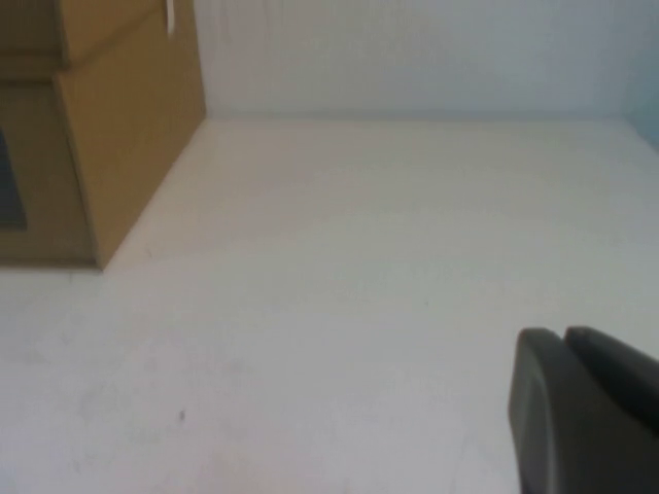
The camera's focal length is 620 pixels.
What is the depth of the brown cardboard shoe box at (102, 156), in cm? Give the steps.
Actual size: about 16.5 cm
Edge pixels: (102, 49), (102, 267)
Apparent size = 267 - 49 = 218 px
Depth = focal length * actual size / apparent size = 620 * 16.5 / 218 = 46.9 cm
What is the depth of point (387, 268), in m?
0.468
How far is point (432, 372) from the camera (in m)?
0.370
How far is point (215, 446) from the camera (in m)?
0.328
